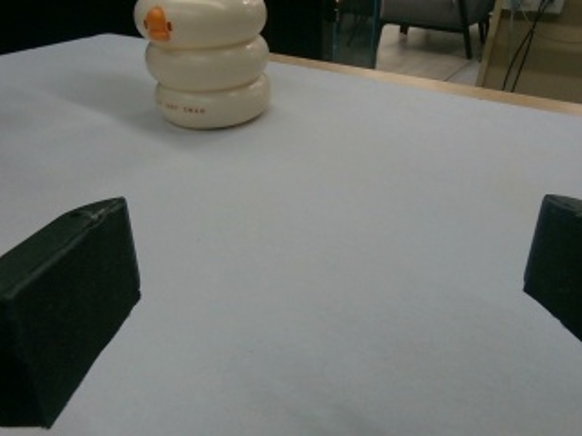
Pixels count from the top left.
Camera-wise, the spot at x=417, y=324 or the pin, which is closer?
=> no pin visible
